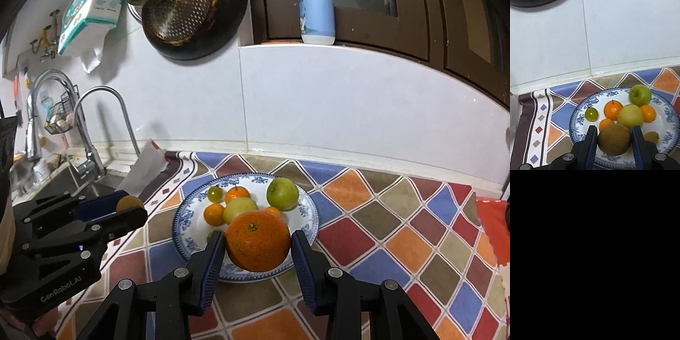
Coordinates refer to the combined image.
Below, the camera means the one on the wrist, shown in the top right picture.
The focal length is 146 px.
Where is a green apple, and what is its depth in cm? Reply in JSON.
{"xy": [639, 95], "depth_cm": 30.1}
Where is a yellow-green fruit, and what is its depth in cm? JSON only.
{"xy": [630, 117], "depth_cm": 24.5}
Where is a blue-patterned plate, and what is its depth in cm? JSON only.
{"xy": [672, 121], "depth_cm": 27.0}
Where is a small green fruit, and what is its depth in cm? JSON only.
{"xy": [590, 114], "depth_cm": 28.4}
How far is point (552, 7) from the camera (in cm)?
25.3
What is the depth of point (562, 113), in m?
0.321
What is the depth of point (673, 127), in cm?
25.6
